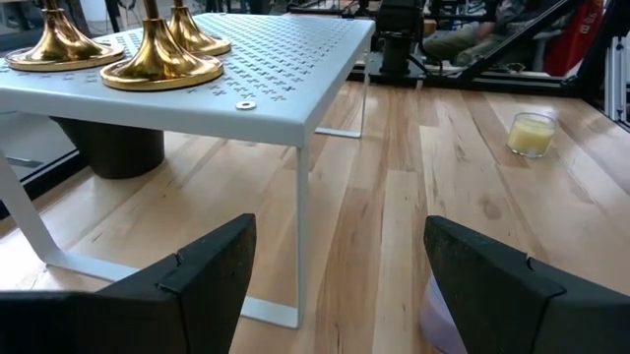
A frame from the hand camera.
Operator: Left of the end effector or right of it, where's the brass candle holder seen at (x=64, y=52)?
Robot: left
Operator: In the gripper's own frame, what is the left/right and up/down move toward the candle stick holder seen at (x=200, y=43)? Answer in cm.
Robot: left: 9.6 cm, up: 7.0 cm
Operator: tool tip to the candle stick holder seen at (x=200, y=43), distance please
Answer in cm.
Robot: ~19.5 cm
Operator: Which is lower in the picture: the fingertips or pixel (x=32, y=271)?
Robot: pixel (x=32, y=271)
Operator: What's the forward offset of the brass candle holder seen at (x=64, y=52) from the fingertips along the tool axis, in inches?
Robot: ~4.7 in
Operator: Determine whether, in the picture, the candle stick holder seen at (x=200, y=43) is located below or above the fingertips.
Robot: above
